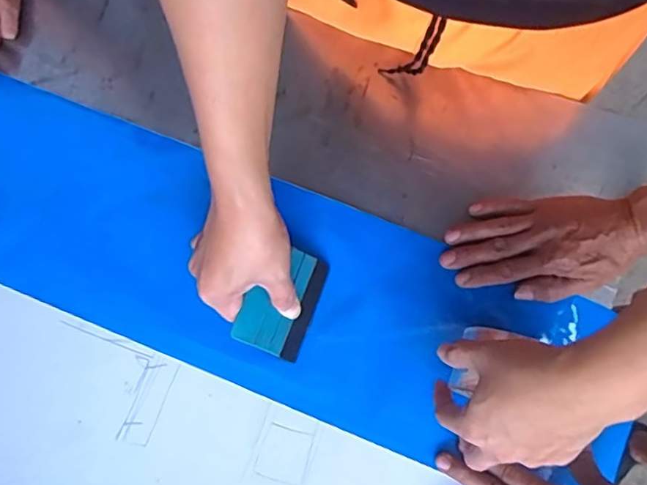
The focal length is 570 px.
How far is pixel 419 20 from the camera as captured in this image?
518mm

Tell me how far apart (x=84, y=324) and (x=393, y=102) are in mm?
380

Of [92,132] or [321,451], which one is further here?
[92,132]

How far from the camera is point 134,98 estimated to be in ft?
2.02

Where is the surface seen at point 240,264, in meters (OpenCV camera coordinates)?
(-0.064, 0.017, 0.445)

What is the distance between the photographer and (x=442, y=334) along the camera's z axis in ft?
1.75

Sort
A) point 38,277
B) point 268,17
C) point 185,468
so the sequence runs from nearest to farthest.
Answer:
point 268,17, point 185,468, point 38,277

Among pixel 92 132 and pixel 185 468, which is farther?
pixel 92 132

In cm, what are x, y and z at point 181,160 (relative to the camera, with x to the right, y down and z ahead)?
(-13.8, -7.9, 56.3)

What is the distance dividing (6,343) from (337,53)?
43.9 cm

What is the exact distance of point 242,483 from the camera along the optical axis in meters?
0.50

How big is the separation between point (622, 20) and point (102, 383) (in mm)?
558

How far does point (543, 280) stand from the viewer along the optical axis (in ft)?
1.69

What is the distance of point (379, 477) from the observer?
1.631 feet

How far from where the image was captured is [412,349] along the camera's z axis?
532mm

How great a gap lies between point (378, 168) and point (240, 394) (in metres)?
0.26

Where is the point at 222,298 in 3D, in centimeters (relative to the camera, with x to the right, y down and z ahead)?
(-8.3, 4.6, 46.8)

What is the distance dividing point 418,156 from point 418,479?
1.017 ft

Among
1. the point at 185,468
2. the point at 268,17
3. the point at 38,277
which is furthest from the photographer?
the point at 38,277

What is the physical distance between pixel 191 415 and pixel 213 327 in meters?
0.08

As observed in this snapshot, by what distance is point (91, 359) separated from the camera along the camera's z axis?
0.53 meters

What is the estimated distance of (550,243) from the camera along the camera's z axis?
20.15 inches

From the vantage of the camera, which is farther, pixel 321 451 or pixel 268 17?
pixel 321 451
